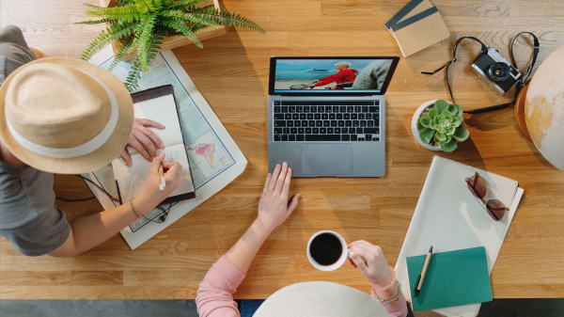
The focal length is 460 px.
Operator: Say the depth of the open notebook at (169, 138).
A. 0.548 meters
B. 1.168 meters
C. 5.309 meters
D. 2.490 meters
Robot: B
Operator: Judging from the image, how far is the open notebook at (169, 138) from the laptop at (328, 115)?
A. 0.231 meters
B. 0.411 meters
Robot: B
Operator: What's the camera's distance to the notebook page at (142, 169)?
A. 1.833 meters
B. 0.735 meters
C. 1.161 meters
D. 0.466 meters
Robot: C
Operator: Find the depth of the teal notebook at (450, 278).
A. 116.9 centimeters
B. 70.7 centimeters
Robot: A
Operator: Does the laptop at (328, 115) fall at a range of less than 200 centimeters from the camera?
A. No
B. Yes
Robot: B
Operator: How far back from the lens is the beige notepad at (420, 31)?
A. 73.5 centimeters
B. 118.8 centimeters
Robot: B
